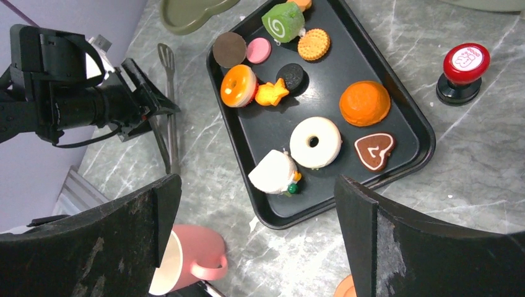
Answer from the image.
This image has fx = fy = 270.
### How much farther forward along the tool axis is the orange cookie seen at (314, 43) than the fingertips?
approx. 0.290m

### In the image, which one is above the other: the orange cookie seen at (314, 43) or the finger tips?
the orange cookie seen at (314, 43)

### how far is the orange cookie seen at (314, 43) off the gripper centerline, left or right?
right 0.074m

